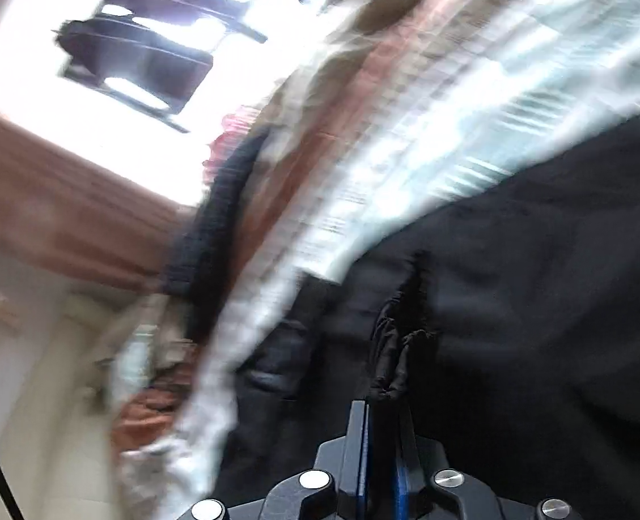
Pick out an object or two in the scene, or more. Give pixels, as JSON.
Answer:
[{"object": "black shirt", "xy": [398, 329]}]

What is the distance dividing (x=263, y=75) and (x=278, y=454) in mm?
1758

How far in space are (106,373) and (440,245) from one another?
4.400 ft

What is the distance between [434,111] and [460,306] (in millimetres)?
261

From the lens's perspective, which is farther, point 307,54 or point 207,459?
point 307,54

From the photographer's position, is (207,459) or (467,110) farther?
(207,459)

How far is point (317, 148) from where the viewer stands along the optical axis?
0.627 meters

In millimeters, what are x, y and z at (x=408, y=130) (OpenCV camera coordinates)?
(95, -152, 374)

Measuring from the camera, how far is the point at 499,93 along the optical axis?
0.258 meters

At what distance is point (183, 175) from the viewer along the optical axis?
5.254ft

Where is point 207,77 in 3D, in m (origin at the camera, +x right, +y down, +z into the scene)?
(-0.579, -0.913, 1.501)

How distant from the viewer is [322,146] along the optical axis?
2.012 feet

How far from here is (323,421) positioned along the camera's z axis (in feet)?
0.777

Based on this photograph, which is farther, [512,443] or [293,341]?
[293,341]

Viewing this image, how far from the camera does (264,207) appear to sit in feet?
2.232

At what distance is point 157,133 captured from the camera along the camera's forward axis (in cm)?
203.9

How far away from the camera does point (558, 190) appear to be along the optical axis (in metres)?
0.147

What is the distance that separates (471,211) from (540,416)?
0.137 metres
